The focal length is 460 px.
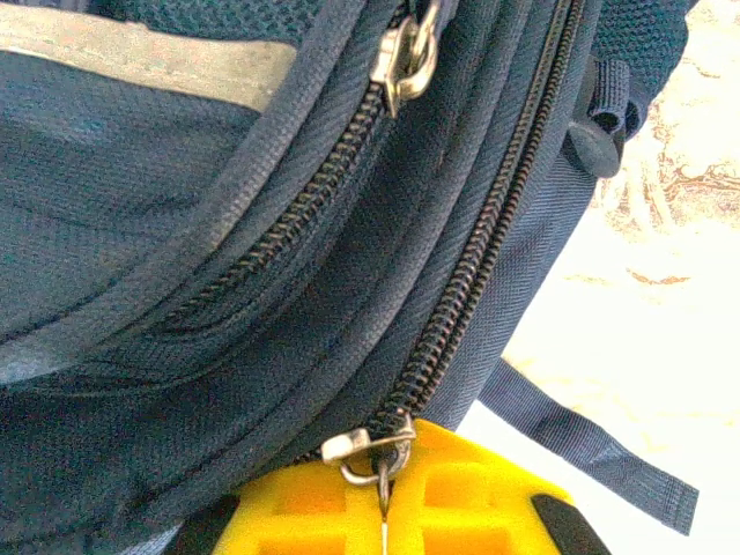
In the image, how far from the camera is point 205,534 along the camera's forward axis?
2.16 inches

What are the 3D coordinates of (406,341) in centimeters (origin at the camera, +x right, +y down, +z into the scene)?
(0.5, 1.1, 7.7)

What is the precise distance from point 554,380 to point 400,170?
7.35 inches

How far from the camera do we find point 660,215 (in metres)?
0.254

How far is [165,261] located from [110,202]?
0.061 ft

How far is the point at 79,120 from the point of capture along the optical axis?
7.4 centimetres

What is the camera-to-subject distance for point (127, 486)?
0.066 m

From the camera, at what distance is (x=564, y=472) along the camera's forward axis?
222 millimetres

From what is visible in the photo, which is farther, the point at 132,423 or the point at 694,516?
the point at 694,516

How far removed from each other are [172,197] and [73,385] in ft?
0.108

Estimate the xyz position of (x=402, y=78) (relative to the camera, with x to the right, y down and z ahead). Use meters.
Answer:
(0.004, -0.030, 0.068)

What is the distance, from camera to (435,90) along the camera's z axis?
0.254ft

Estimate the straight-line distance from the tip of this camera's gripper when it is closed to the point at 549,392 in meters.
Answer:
0.162

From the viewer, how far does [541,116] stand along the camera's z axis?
0.271 ft

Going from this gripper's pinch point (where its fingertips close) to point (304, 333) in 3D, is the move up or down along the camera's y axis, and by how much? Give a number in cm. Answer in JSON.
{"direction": "up", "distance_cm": 2.6}

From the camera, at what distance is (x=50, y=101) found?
0.075m

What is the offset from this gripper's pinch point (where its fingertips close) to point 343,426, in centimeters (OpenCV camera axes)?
(-0.7, -1.1, -1.8)

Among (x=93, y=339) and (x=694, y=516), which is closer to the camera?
(x=93, y=339)

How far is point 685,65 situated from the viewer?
0.273 m

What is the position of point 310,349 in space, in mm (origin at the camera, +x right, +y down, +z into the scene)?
(-11, 12, 76)

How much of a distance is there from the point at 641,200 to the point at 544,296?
84 millimetres

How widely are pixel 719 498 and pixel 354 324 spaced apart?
10.34 inches

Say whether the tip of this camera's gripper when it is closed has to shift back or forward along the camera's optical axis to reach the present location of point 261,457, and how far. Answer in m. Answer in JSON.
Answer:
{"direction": "back", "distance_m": 0.025}

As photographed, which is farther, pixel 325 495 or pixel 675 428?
pixel 675 428

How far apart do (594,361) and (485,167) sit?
19.3cm
